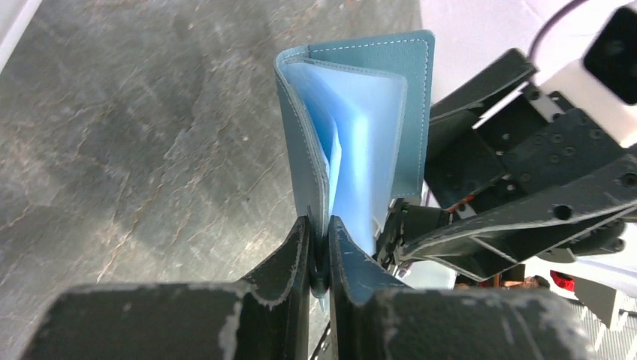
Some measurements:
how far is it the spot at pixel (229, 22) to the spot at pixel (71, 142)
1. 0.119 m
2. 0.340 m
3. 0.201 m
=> 1.
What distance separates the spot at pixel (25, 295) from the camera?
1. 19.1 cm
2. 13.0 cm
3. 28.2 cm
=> 2.
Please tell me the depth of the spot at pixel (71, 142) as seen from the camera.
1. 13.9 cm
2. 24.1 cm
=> 1.
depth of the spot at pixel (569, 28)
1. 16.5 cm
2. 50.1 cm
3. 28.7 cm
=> 2.
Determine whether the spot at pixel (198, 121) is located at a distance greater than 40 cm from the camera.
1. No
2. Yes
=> 1.
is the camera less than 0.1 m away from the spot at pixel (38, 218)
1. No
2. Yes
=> 1.
